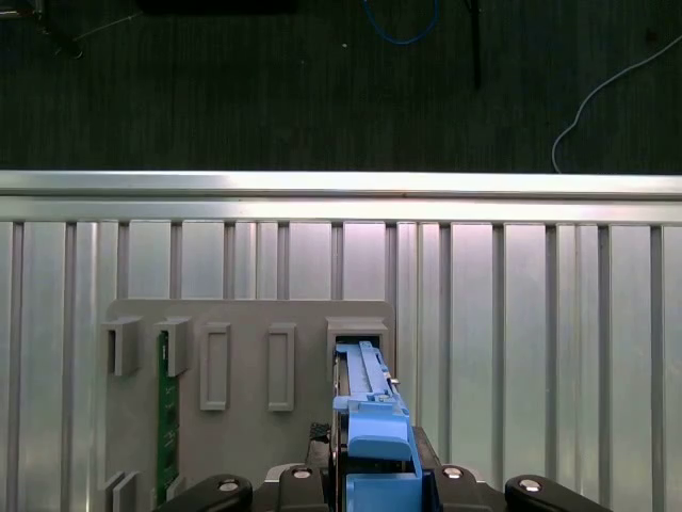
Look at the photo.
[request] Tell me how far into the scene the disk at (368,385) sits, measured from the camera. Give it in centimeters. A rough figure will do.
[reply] approx. 17 cm
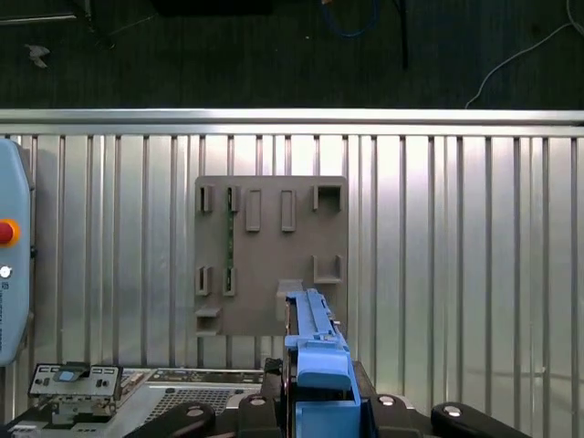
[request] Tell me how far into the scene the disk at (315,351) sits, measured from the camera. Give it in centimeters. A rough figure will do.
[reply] approx. 13 cm
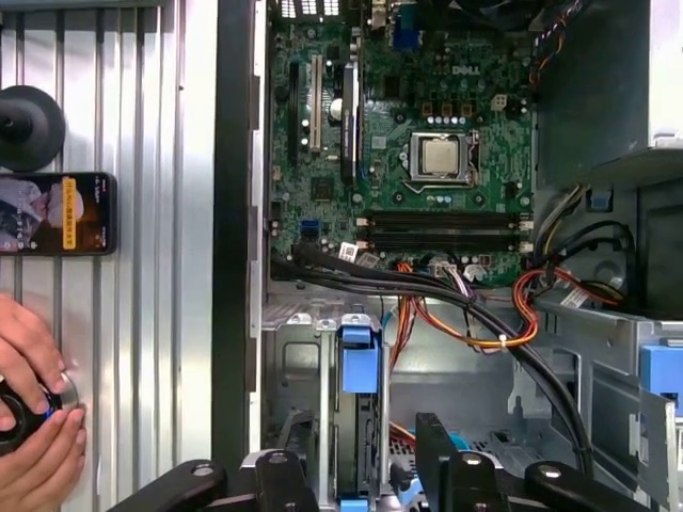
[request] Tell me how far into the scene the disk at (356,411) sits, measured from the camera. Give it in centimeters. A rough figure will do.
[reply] approx. 26 cm
